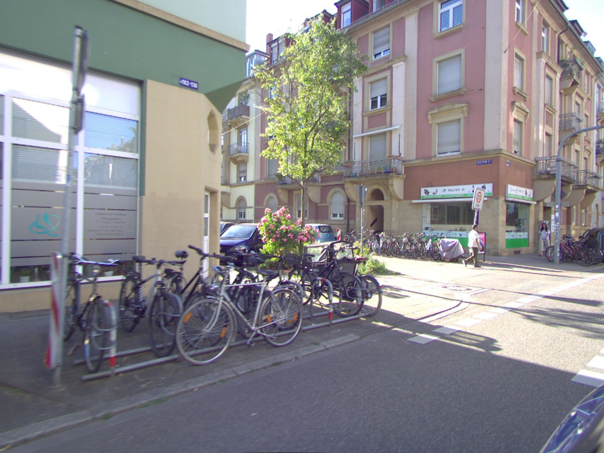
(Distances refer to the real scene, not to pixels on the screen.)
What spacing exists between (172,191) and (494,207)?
1663 cm

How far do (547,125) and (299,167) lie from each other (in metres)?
18.1

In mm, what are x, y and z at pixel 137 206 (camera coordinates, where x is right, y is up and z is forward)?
(-3131, 368, 6970)

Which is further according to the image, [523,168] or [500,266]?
[523,168]

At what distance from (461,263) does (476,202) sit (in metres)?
3.03

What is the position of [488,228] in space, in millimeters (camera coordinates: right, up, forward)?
(9217, -78, 19018)

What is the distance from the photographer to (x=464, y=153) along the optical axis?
19750mm

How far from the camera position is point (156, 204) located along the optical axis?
7000mm

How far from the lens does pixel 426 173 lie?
21.4m

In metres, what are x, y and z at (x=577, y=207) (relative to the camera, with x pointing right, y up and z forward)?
(19.21, 1.32, 27.09)

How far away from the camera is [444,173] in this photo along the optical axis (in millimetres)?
21547

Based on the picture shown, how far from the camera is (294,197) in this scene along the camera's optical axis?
2933cm

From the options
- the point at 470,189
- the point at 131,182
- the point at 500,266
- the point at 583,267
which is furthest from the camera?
the point at 470,189

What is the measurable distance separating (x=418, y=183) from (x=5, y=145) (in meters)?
19.8

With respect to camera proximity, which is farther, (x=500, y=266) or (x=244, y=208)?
(x=244, y=208)

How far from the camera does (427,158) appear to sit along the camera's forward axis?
838 inches

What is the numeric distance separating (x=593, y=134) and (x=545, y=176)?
13.5 m

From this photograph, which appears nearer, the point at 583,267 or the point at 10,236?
the point at 10,236

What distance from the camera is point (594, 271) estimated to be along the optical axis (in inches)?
535

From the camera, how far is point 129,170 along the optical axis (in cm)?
690

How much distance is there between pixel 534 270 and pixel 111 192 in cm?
1339

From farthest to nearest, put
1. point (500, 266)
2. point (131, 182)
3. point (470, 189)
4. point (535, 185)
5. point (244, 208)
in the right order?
point (244, 208)
point (535, 185)
point (470, 189)
point (500, 266)
point (131, 182)

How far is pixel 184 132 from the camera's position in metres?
7.39
